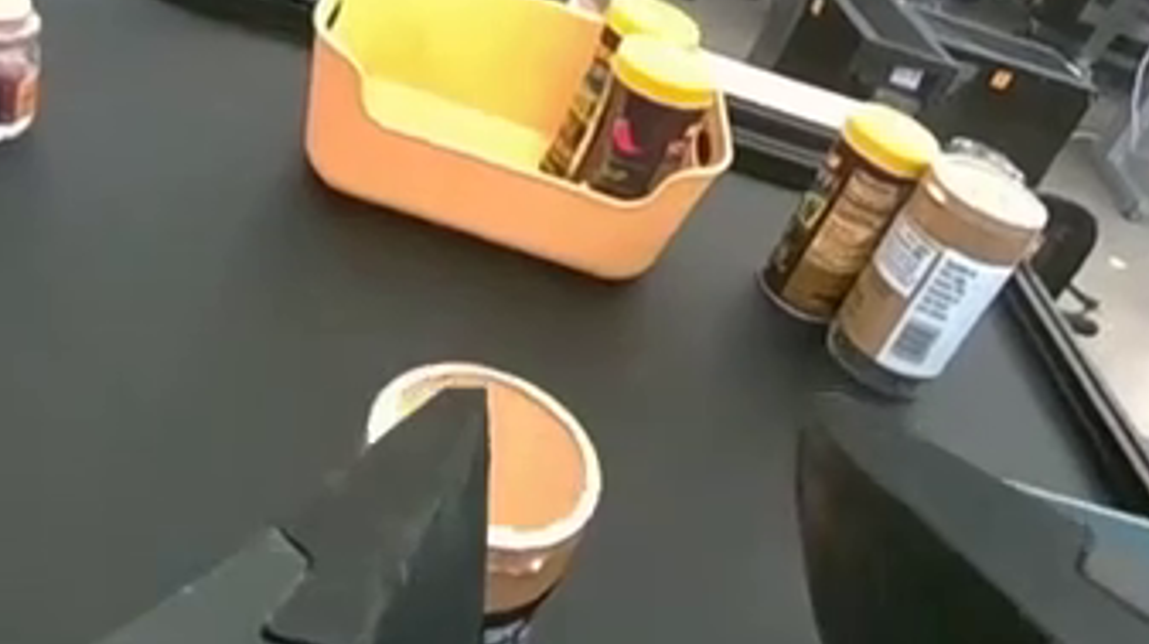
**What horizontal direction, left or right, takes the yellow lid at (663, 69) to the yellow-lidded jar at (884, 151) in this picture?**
right

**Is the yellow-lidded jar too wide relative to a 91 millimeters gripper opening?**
no

